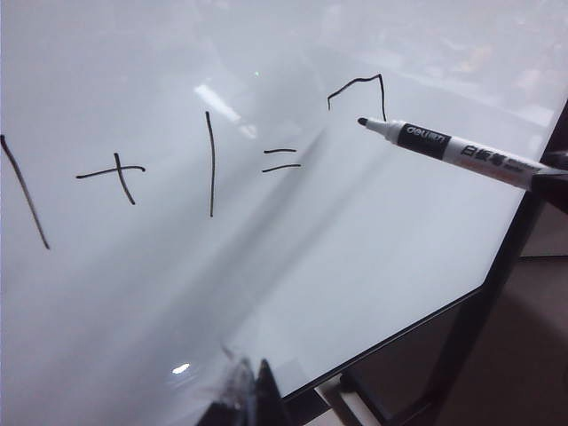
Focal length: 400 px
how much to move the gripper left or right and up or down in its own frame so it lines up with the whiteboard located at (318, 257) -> Right: 3.0 centimetres; down: 12.2 centimetres.
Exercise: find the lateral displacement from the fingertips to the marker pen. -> Right: 12.9 centimetres.
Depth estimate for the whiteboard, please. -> About 34.8 centimetres.
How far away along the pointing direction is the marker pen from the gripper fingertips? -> About 12.6 centimetres.
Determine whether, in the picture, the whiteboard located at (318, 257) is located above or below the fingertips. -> Above.
